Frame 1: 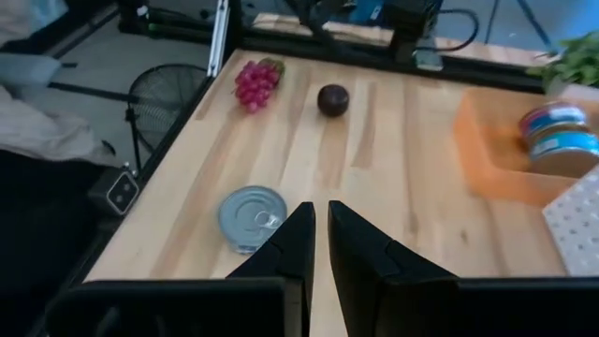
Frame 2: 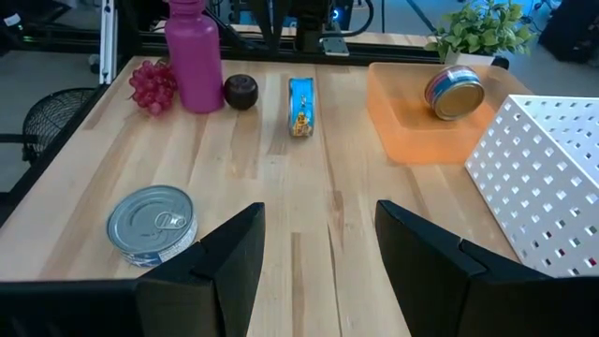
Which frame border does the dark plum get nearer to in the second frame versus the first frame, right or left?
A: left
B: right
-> A
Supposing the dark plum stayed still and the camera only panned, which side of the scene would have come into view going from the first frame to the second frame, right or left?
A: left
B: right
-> B
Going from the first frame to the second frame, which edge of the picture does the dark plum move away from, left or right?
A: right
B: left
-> A
